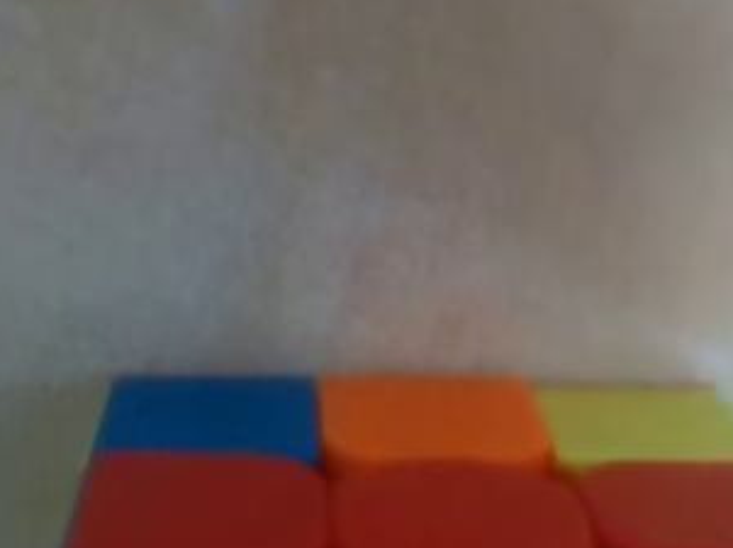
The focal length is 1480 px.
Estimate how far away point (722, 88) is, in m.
0.12
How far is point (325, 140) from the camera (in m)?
0.12
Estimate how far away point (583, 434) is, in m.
0.12
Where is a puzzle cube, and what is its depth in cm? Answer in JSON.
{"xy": [432, 515], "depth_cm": 10.1}
